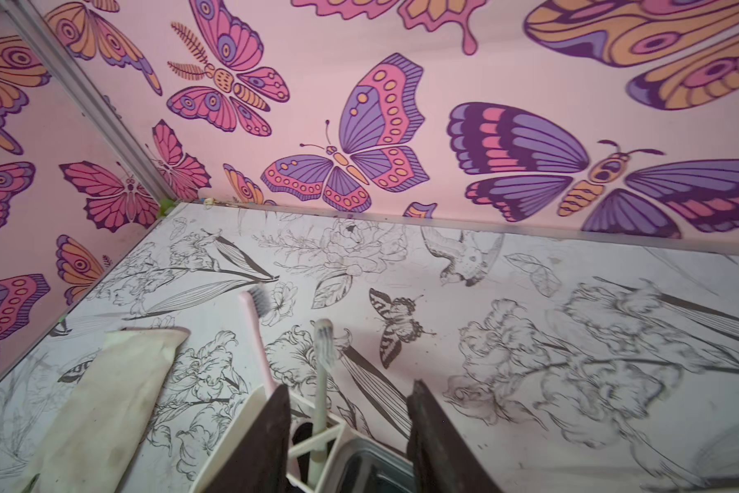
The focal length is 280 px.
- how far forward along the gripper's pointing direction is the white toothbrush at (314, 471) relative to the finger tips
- 0.025 metres
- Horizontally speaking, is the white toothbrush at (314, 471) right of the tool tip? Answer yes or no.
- No
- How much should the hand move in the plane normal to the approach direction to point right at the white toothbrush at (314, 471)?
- 0.021 metres left, then 0.094 metres down
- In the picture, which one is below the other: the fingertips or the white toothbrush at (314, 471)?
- The white toothbrush at (314, 471)
